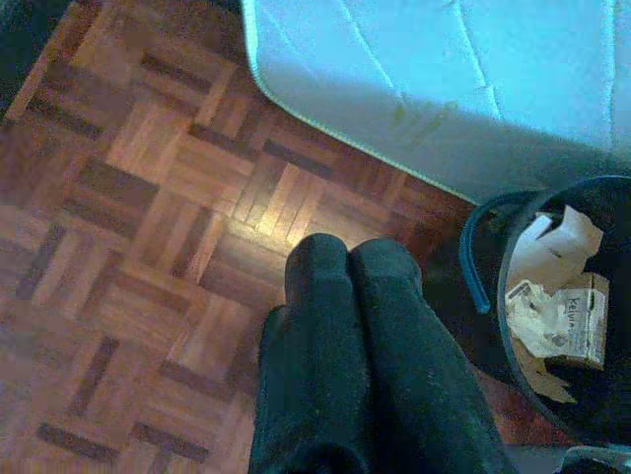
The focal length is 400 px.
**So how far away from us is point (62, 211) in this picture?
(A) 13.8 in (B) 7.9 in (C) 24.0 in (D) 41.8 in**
C

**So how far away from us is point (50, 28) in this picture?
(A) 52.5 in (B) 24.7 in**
B

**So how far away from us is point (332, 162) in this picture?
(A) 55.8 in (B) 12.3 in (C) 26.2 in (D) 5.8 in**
C

